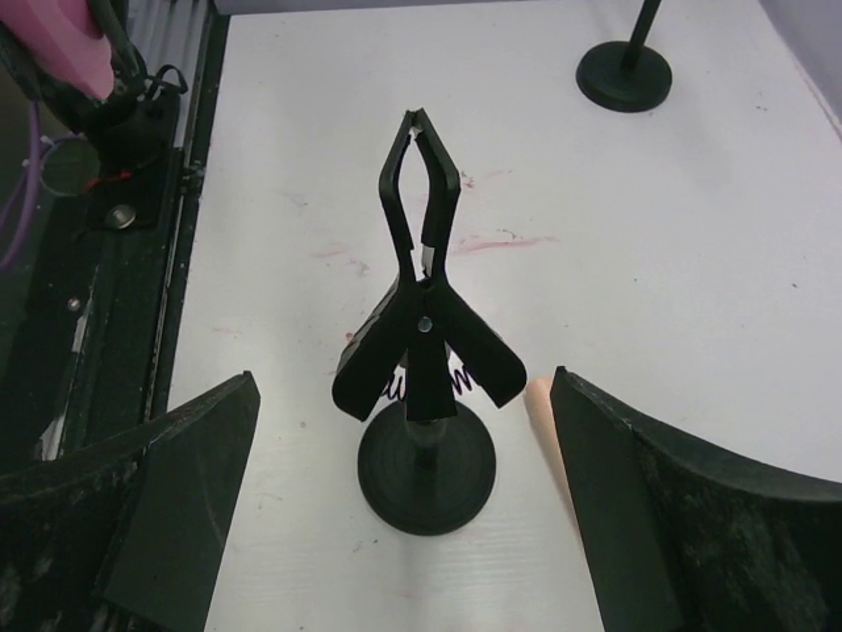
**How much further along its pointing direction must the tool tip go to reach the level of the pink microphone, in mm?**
138 mm.

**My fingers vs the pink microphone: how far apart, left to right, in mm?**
138 mm to the left.

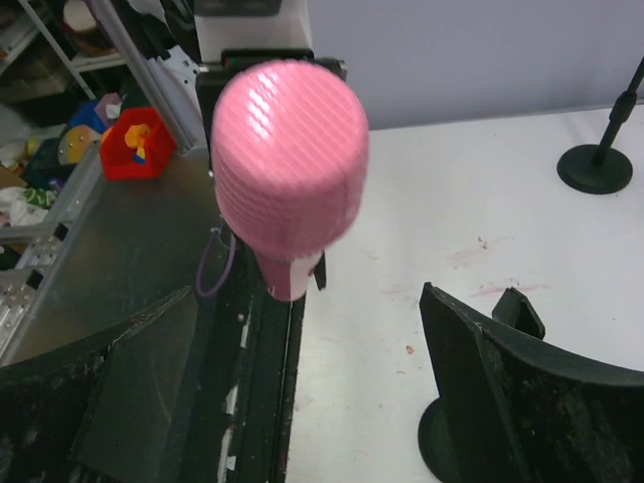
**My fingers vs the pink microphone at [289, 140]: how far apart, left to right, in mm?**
2 mm to the left.

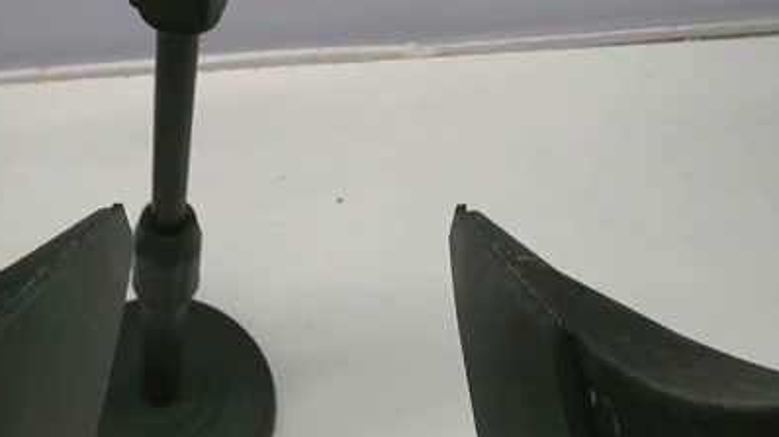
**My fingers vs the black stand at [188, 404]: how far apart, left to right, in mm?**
55 mm to the left.

